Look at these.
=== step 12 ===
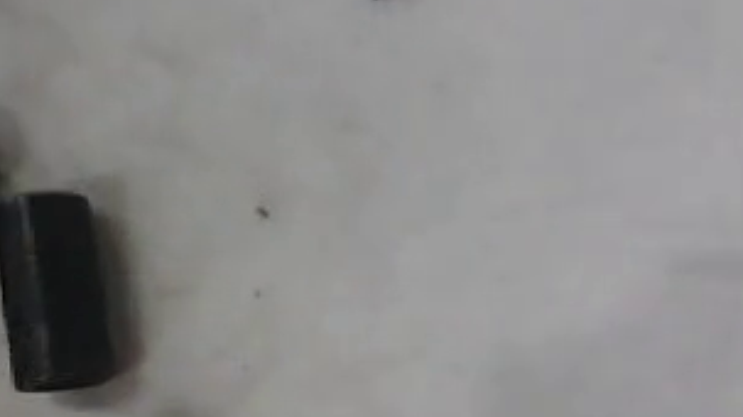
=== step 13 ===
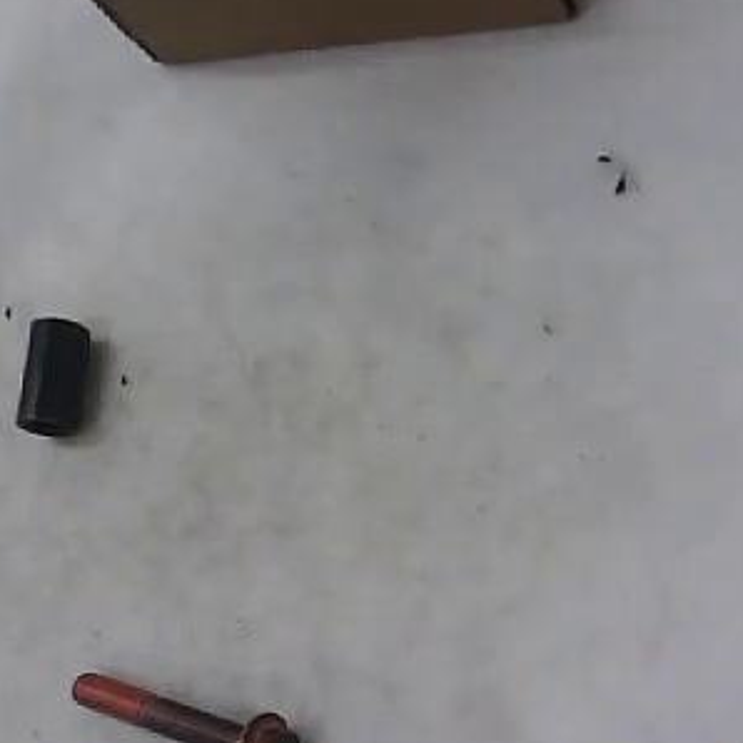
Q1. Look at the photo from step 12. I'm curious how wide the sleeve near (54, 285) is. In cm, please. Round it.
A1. 2cm

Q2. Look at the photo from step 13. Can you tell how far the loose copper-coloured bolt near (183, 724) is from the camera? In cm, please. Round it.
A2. 34cm

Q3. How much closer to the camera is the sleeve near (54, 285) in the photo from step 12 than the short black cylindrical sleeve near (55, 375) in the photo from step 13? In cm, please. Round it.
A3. 16cm

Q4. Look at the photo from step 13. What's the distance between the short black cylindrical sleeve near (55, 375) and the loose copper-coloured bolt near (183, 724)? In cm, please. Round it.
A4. 12cm

